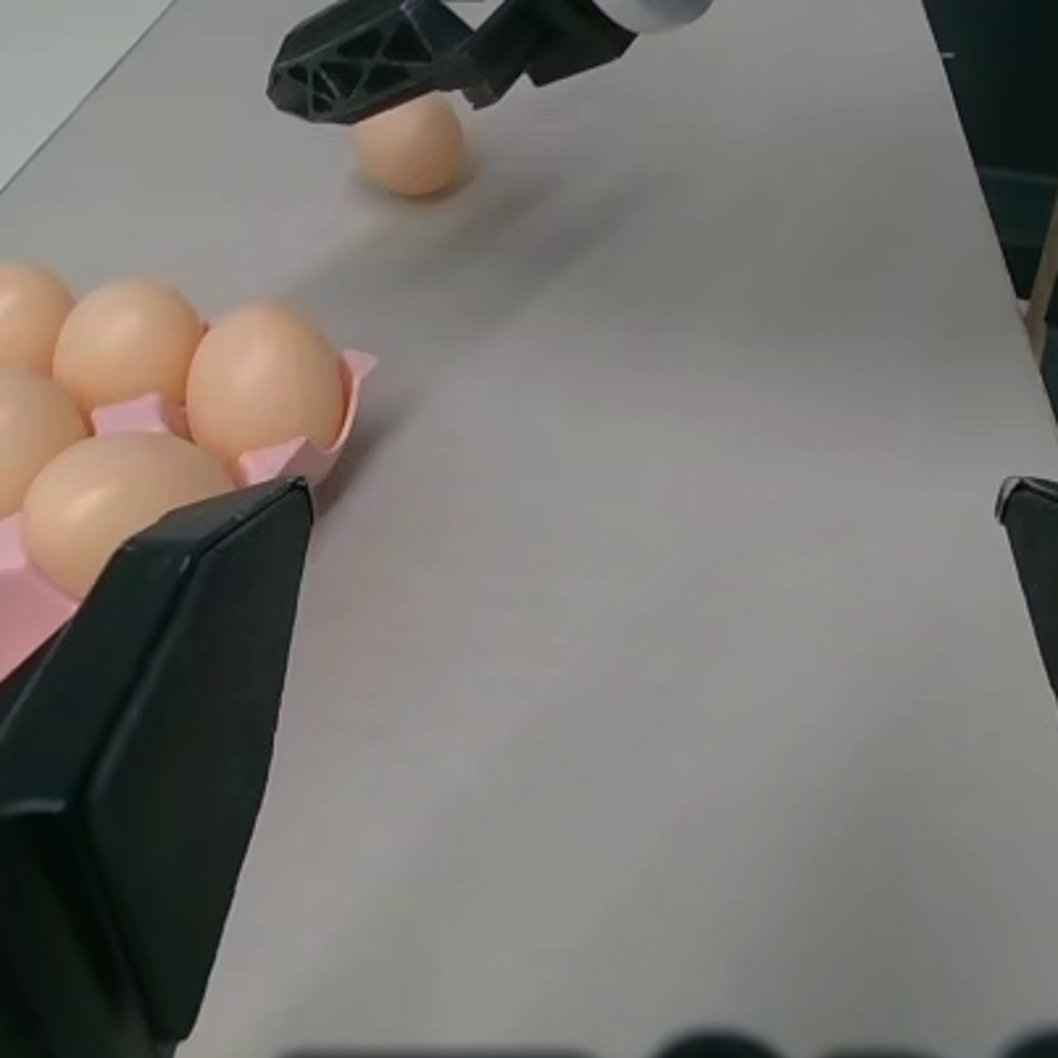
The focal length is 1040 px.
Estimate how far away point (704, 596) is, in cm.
23.8
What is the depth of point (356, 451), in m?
0.290
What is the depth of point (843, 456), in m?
0.263
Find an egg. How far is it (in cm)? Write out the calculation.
Location: (111, 485)
Edge pixels: (30, 555), (186, 442)
Size in the image = sqrt((186 - 30)^2 + (555 - 442)^2) = 193 px
True size ≈ 4.0 cm
Depth = focal length * true size / size in the image = 1040 * 4.0 / 193 = 21.6 cm
